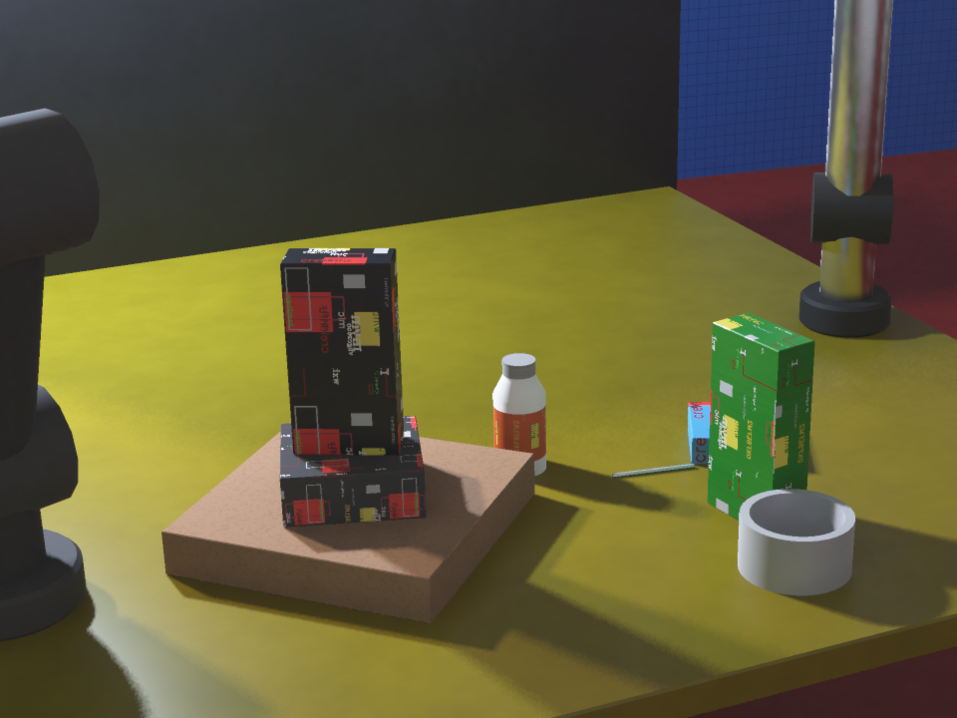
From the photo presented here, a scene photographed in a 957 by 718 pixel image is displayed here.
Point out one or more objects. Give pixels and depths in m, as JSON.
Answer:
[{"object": "bottle", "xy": [520, 410], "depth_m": 1.530}]

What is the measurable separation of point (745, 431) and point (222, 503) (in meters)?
0.440

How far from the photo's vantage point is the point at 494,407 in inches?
60.87

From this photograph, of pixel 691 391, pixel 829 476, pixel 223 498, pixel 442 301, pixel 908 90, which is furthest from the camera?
pixel 908 90

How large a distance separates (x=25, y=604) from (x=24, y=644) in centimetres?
3.1

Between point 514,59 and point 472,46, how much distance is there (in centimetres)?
6.4

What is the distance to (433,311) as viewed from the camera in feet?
6.428

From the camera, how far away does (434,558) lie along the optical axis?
4.386 ft

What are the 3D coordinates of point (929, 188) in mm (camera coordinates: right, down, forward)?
(1162, -438, 4424)

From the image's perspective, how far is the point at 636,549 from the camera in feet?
4.677

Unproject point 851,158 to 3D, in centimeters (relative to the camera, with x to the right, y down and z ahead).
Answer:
(39.0, -21.0, 179.6)

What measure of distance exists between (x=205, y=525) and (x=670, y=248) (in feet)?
3.019

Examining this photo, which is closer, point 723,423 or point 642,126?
point 723,423

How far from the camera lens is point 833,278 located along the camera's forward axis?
73.00 inches

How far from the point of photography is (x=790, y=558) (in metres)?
1.339

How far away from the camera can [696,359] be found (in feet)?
5.930

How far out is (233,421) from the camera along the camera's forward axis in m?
1.688

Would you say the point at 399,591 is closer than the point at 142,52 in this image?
Yes
